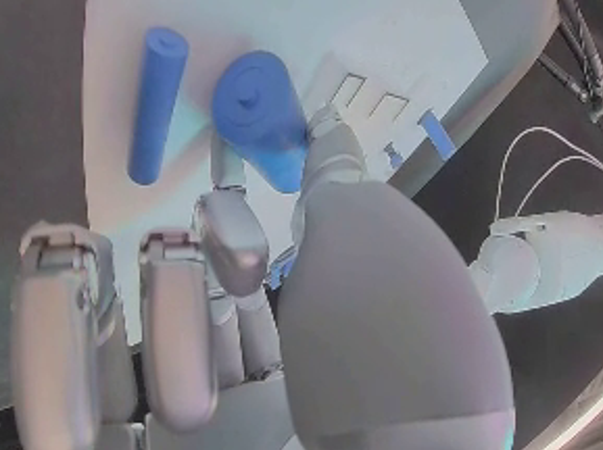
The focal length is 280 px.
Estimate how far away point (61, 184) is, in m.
0.098
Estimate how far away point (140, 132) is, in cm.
8.8
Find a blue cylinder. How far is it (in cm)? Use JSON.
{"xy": [165, 55], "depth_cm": 7.2}
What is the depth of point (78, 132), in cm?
8.8
